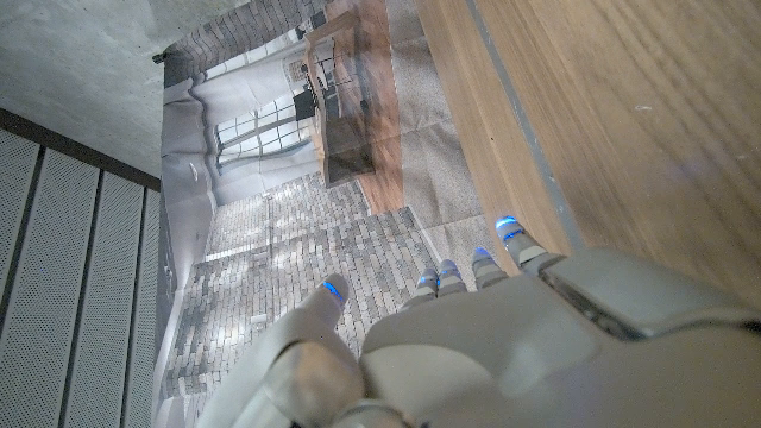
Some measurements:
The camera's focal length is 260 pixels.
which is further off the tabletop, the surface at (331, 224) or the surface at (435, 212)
surface at (331, 224)

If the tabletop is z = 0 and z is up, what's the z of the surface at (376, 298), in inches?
9.6

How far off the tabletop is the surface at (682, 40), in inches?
0.0

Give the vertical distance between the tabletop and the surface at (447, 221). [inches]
2.6

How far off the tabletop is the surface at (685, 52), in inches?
0.0

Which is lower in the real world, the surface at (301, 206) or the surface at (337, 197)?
surface at (337, 197)

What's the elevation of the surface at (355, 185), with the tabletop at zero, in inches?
9.5

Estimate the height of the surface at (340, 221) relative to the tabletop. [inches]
11.4

